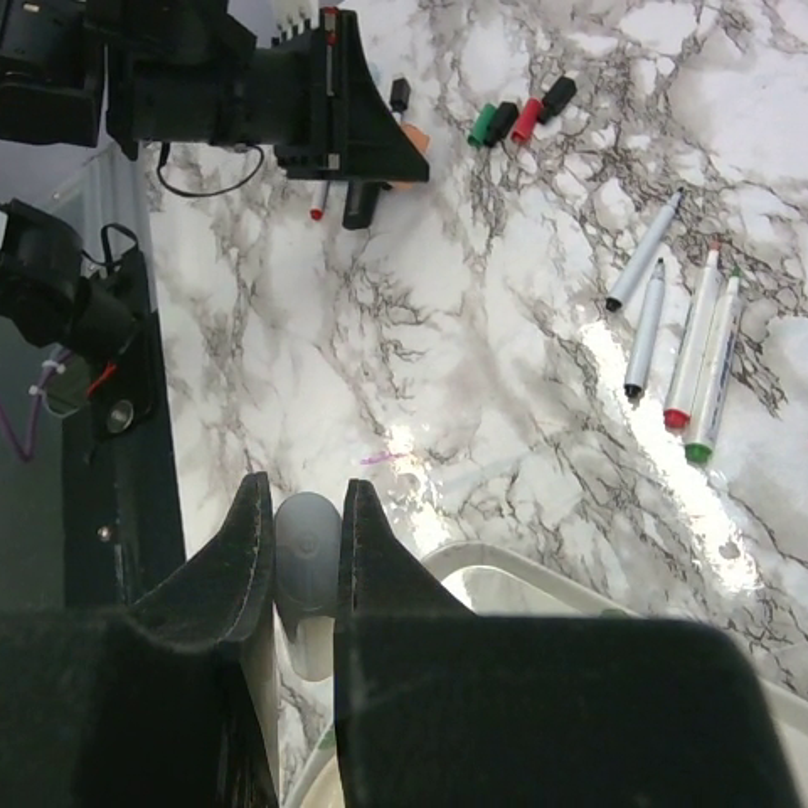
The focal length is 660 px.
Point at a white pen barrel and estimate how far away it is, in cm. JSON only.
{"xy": [305, 591], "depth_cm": 11.5}
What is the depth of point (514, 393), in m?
0.403
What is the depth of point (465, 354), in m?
0.431
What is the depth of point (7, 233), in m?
0.485
